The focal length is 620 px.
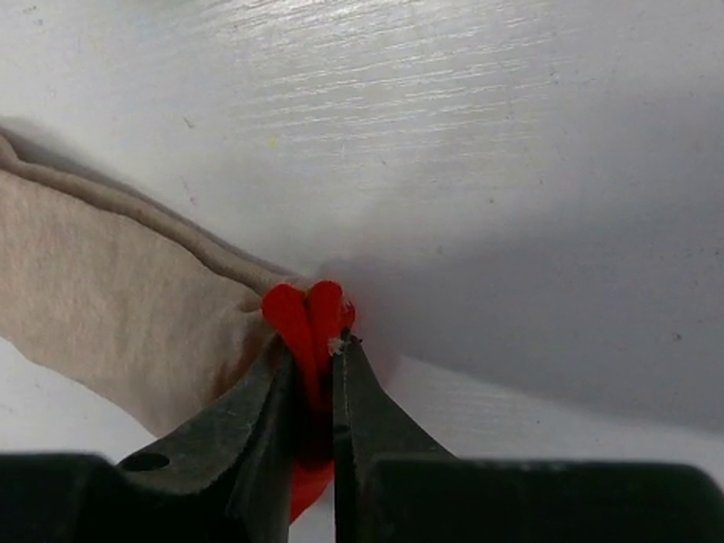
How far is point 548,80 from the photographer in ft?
0.36

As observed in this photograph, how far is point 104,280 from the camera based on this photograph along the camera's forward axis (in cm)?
17.6

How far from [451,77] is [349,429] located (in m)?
0.07

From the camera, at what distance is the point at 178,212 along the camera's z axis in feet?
0.54

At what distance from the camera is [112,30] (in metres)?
0.15

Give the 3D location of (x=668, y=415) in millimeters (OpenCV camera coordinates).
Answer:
(64, 30, 131)

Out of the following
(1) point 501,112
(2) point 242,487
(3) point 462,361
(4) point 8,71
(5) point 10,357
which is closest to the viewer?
(2) point 242,487

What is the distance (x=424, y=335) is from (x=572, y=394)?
35mm

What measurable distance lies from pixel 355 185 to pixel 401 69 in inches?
1.10

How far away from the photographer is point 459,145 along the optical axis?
123 millimetres

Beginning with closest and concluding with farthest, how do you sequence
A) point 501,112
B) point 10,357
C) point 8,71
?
1. point 501,112
2. point 8,71
3. point 10,357

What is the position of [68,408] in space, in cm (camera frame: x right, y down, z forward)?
(-11.8, 5.5, 24.2)

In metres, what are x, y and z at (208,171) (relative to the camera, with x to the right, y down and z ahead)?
(-0.039, -0.025, 0.153)

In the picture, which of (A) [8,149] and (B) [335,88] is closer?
(B) [335,88]

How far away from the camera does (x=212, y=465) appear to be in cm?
7.3

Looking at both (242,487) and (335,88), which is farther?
(335,88)

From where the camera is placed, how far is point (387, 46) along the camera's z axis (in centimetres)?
11.9

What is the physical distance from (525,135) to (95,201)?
0.12 meters

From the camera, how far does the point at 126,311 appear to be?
0.18m

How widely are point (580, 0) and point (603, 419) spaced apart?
0.285 feet

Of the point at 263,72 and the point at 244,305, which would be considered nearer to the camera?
the point at 263,72

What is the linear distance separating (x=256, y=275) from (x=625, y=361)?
0.291 ft

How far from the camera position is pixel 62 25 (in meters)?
0.15
